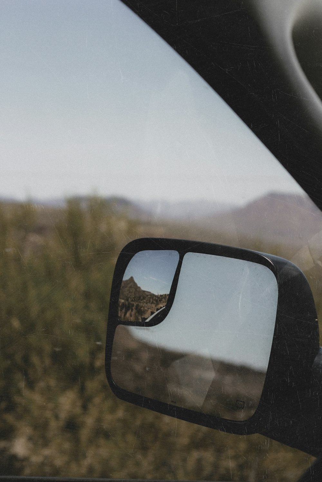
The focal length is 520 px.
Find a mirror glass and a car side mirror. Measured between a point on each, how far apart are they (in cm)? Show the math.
Mirror glass: pixel (205, 339), depth ≈ 62.2 cm
Car side mirror: pixel (208, 332), depth ≈ 62.2 cm
Difference in the image plane ≈ 0.9 cm
Depth difference = 62.2 - 62.2 = 0.0 cm
Straight-line distance = sqrt(difference in the image plane^2 + depth difference^2) = sqrt(0.9^2 + 0.0^2) = 0.9 cm
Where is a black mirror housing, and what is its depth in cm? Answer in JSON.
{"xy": [283, 342], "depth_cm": 57.5}
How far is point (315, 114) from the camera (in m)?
0.591
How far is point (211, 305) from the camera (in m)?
0.620
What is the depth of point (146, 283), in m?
0.615
